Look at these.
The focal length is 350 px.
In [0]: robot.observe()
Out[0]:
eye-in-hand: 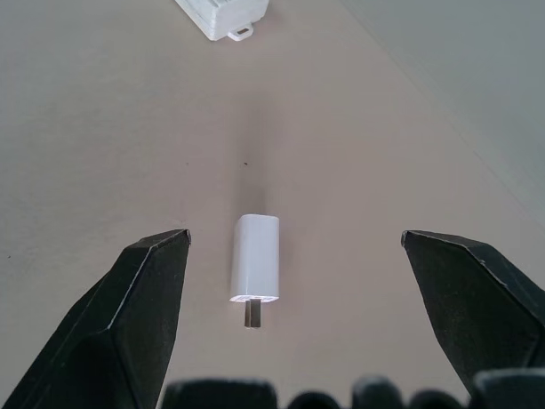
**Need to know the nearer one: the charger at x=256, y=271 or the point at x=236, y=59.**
The charger at x=256, y=271 sits closer.

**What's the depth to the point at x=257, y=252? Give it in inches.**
7.6 in.

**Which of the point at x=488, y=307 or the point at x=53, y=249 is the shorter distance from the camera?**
The closer one is the point at x=488, y=307.

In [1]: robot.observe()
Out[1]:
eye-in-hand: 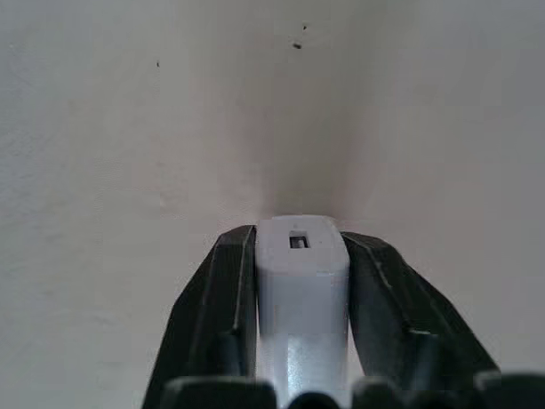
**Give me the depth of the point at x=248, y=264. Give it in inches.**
It's roughly 3.0 in from the lens.

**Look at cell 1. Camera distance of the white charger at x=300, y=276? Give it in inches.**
Estimated at 3.1 in.

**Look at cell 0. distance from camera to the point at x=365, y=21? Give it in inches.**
I'd estimate 13.6 in.

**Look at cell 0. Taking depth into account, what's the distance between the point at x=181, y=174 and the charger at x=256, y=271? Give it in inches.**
Just about 3.3 in.

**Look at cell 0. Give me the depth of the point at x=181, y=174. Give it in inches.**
Maybe 9.0 in.

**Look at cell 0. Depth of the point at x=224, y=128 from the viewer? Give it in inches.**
That's 9.8 in.

